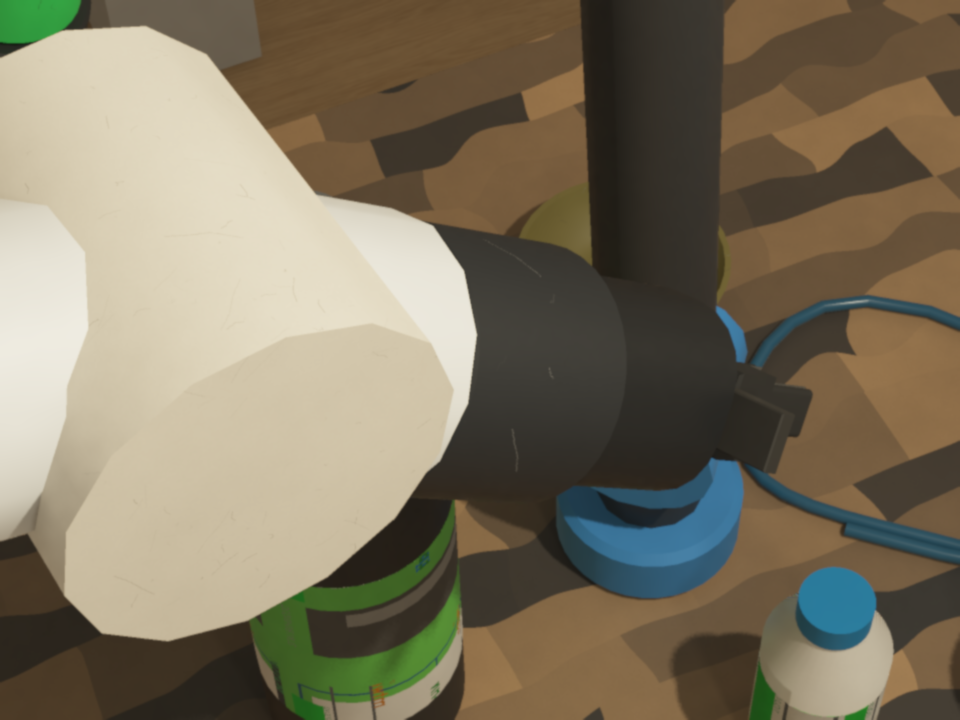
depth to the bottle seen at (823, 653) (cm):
83.1
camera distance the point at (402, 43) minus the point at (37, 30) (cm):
146.7
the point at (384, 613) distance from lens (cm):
81.0
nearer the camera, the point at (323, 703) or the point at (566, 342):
point at (566, 342)
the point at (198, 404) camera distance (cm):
44.9
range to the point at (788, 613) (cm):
84.7
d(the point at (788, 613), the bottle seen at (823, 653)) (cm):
2.4
